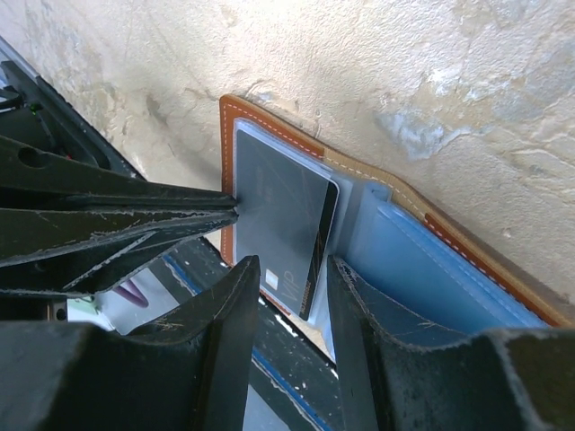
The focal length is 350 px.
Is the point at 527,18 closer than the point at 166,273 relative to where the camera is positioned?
Yes

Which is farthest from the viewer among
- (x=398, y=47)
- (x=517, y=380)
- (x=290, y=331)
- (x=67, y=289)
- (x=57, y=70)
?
(x=57, y=70)

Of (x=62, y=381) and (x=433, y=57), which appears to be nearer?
(x=62, y=381)

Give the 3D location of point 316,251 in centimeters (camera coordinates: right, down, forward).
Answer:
(0.9, 1.3, 14.7)

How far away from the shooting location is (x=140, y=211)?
5.45 inches

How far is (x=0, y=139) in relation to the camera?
115 millimetres

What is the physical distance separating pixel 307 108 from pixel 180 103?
0.295ft

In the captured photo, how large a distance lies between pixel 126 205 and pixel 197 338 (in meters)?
0.092

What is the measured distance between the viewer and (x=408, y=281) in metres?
0.112

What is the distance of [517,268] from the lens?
10.3 cm

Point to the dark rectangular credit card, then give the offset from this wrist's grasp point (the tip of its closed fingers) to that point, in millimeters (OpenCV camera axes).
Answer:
(281,210), offset (-4, -22, 2)

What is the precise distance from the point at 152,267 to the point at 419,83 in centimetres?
30.0

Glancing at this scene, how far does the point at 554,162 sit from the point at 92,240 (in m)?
0.143

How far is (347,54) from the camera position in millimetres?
109

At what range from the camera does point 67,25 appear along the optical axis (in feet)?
0.784

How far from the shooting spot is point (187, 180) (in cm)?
22.0

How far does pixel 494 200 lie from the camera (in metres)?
0.098

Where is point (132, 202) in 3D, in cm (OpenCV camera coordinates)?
(-6.4, -0.7, 13.9)
